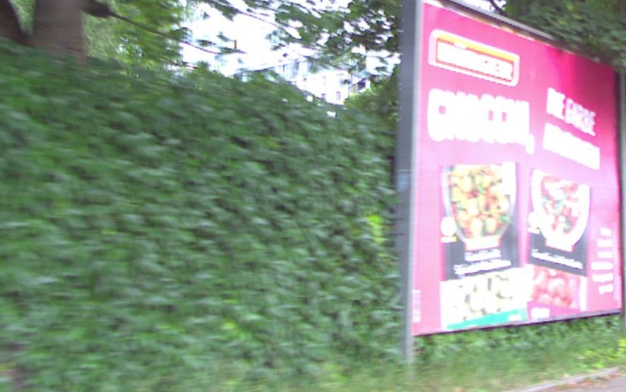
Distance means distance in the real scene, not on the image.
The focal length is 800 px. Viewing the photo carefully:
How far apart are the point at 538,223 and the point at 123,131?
4.31m

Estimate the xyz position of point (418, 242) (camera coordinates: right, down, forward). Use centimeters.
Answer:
(83, 35, 638)

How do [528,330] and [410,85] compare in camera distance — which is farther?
[528,330]

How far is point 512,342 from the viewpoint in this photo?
736 centimetres

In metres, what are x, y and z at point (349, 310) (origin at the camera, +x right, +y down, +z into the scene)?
(0.27, 0.82, 5.97)

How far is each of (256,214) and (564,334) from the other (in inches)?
153

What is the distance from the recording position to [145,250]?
15.4 feet

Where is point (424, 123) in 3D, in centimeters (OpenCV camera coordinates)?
(87, -55, 640)

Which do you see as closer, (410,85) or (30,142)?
(30,142)

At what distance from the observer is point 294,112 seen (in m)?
5.65

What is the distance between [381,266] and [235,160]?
155cm

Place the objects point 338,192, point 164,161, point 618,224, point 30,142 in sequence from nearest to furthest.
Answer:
point 30,142 < point 164,161 < point 338,192 < point 618,224

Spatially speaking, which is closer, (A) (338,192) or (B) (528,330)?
(A) (338,192)

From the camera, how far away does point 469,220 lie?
687 cm

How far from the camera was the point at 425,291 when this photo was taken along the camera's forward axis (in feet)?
21.1

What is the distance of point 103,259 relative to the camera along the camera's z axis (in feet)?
14.7

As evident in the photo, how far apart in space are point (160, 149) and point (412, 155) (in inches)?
84.9

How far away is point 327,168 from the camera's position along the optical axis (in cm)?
592

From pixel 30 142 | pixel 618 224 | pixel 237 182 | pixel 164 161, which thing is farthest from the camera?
pixel 618 224

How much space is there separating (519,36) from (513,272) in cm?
207

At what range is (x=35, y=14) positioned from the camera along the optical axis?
215 inches

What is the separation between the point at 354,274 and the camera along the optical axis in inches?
236

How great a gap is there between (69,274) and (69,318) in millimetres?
248
